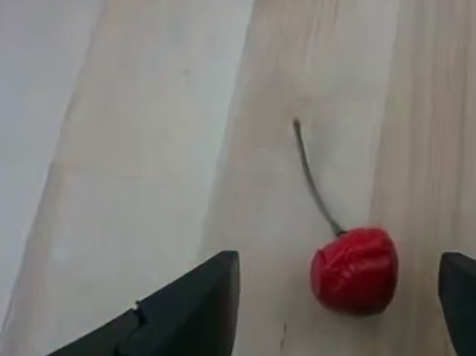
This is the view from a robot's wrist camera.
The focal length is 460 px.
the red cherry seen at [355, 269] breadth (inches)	0.8
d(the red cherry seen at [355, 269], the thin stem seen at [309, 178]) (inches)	1.2
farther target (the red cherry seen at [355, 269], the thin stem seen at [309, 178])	thin stem
